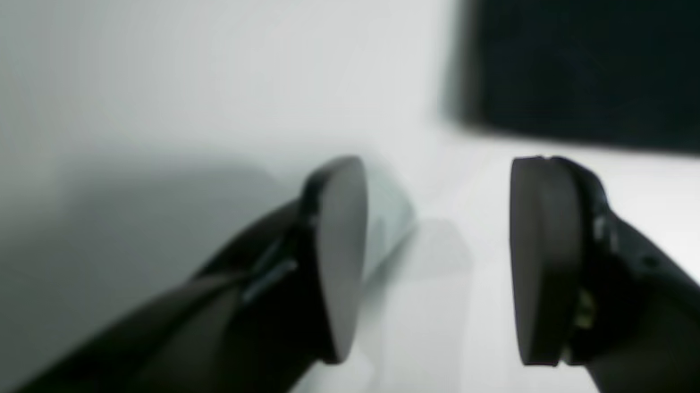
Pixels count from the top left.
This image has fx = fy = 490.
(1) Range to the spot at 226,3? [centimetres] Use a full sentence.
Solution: Looking through the camera, the spot at 226,3 is about 15.4 centimetres away.
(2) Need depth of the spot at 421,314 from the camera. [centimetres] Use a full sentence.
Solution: The depth of the spot at 421,314 is 13.9 centimetres.
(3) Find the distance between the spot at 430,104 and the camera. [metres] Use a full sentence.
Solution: In this image, the depth of the spot at 430,104 is roughly 0.146 metres.
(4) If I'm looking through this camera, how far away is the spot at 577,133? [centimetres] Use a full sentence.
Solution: The range from the camera to the spot at 577,133 is 14.3 centimetres.
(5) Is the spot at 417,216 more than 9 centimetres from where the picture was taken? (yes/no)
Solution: Yes.
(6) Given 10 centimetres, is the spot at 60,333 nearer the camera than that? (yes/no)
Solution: No.
